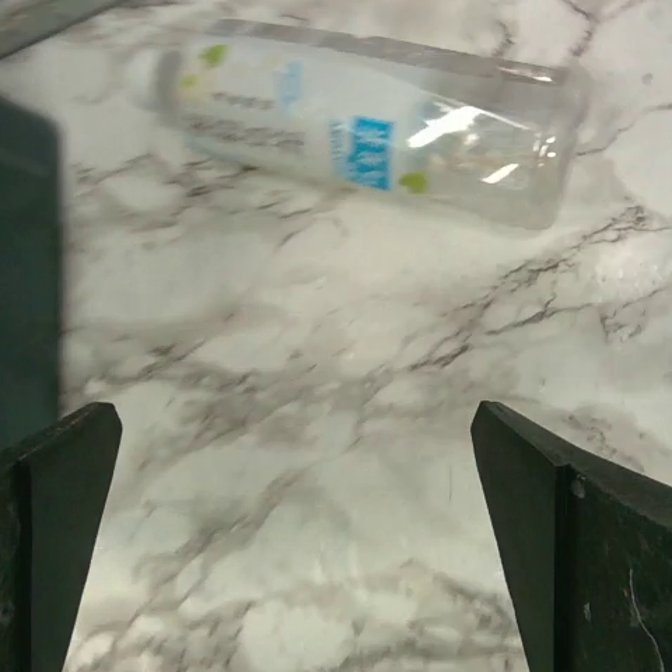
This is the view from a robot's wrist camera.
Should the gripper move right or left so that it ends up closer to the bottle at (412, 119)?
=> right
Tell me: which way should the gripper move sideways to line up with the blue label at (370, 154), left or right?
=> right
If the camera-carrying gripper advances 90 mm, do the fingertips travel past the point even with the blue label at (370, 154)?
=> no
Moving the gripper 260 mm ahead, are its fingertips left short of the bottle at (412, 119)?
=> no
